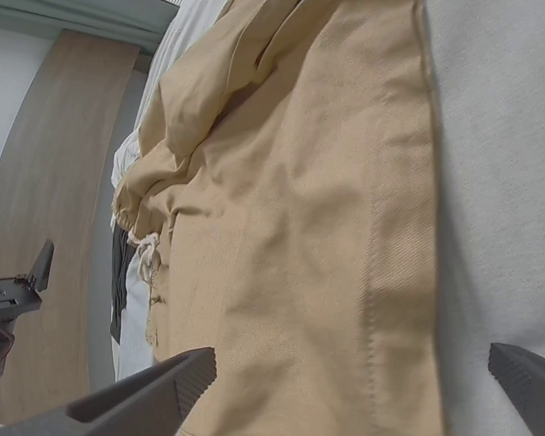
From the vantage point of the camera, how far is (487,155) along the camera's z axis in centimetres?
7.3

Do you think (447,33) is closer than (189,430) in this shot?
Yes

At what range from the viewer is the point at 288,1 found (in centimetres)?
14.8

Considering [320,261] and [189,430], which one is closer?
[320,261]

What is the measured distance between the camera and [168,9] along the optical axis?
1104 mm

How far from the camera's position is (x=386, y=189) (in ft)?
0.299

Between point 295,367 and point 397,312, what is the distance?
0.209 ft

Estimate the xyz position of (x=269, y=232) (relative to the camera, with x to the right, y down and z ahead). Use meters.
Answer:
(-0.001, 0.007, 0.139)

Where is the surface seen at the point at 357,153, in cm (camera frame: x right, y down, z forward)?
(3.1, -2.4, 10.4)

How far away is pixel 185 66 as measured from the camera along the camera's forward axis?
0.265m

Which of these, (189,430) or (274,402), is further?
(189,430)

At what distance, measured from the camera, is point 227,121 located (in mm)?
224

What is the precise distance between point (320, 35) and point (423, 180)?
10.2 cm

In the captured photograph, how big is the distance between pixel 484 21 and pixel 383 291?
4.02 inches

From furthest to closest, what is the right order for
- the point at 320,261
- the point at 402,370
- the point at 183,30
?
1. the point at 183,30
2. the point at 320,261
3. the point at 402,370

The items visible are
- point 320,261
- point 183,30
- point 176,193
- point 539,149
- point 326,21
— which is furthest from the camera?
point 183,30

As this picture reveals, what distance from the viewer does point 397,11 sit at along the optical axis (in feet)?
0.348

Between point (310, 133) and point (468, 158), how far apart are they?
67mm

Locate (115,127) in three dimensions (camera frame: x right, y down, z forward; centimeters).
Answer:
(-66.0, -35.9, 115.9)

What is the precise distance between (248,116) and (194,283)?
123 mm

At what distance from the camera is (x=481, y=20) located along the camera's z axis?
2.90 inches

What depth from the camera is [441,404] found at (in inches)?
2.97

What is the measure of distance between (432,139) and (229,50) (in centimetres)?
14.3
